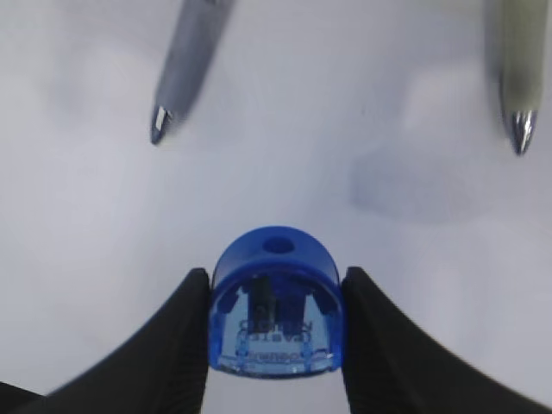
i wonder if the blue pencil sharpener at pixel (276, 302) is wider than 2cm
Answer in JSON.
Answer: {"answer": true}
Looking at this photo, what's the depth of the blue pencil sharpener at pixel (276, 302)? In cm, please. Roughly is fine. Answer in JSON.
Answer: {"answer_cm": 10}
